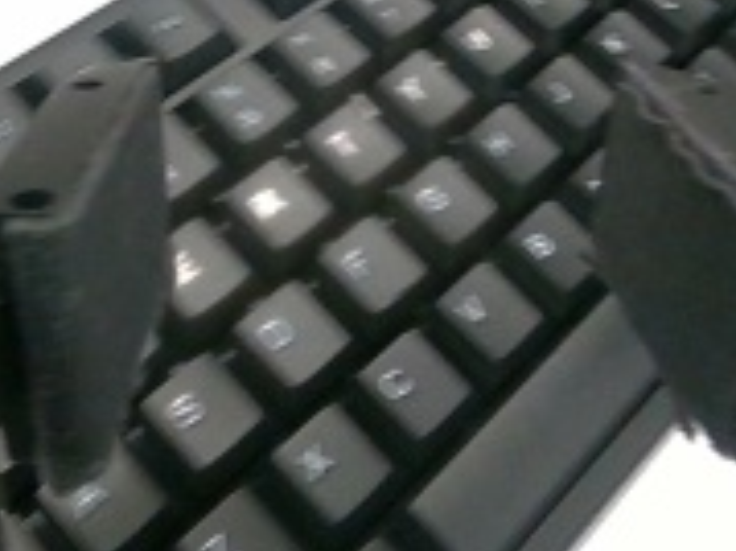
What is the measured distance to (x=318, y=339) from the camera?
0.477 ft

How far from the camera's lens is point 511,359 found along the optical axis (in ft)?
0.499

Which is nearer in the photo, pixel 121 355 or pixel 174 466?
pixel 121 355

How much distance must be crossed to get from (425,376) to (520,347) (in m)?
0.018

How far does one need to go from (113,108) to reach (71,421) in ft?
0.109

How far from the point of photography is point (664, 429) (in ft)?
0.522

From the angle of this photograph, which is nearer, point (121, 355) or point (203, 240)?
point (121, 355)

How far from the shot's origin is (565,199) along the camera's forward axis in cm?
16.6

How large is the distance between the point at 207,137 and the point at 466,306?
55 mm

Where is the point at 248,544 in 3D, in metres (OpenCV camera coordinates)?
(-0.018, 0.039, 0.132)

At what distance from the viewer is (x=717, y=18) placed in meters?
0.192

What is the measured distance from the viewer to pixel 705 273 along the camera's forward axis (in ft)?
0.295

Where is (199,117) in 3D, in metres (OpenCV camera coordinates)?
(-0.031, -0.029, 0.159)

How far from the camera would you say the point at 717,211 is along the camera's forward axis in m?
0.087

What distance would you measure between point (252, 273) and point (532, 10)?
3.22 inches

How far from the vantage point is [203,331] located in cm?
14.4

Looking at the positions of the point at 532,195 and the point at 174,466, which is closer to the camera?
the point at 174,466

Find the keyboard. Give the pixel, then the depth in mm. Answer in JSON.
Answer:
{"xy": [421, 47], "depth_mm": 177}
